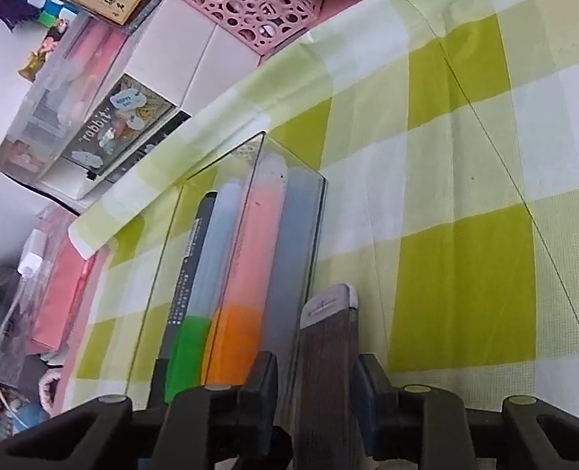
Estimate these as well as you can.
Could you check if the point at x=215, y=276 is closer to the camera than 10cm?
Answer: no
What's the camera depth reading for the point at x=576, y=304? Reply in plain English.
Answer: About 12.4cm.
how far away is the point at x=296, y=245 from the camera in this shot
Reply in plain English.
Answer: Maybe 21.9cm.
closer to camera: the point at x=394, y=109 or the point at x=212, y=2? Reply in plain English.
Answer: The point at x=394, y=109 sits closer.
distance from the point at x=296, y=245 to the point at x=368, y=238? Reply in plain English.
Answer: Looks like 3.4cm.
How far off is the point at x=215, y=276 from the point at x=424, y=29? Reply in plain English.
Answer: ~16.7cm
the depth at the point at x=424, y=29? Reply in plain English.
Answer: The depth is 23.6cm.
